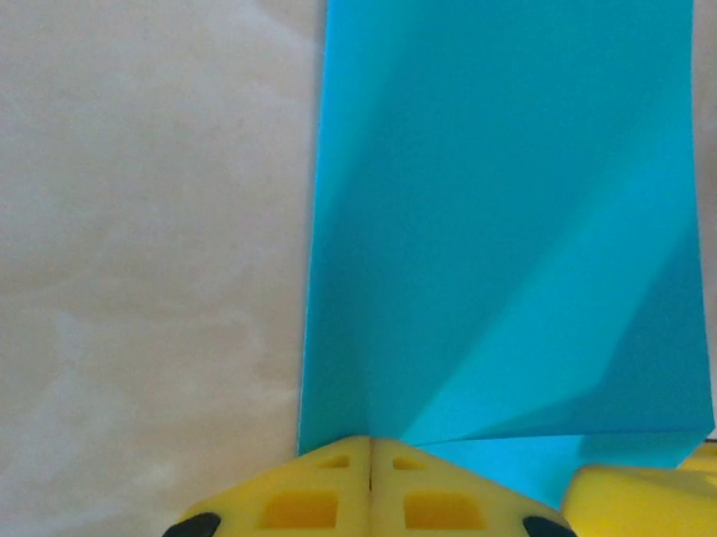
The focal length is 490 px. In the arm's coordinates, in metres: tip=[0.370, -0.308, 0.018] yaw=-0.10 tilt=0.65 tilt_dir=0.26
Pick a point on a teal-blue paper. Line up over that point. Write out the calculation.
Teal-blue paper: pixel (506, 308)
Spot straight below the gripper: (366, 459)
Error right in the picture ≈ 0.036 m
Error up in the picture ≈ 0.025 m
Picture right, in the arm's axes = (cos(yaw), sin(yaw)) = (cos(-0.10), sin(-0.10)) = (0.995, -0.100)
Picture up, in the arm's axes = (-sin(yaw), cos(yaw)) = (0.100, 0.995)
Move = error right * picture right + error up * picture up = 0.036 * (0.995, -0.100) + 0.025 * (0.100, 0.995) = (0.038, 0.021) m
New position = tip + move = (0.370, -0.308) + (0.038, 0.021) = (0.408, -0.287) m
Distance to move = sqrt(0.038^2 + 0.021^2) = 0.043 m
Lined up to begin with (within 0.02 m)? 0.043 >= 0.02, so no
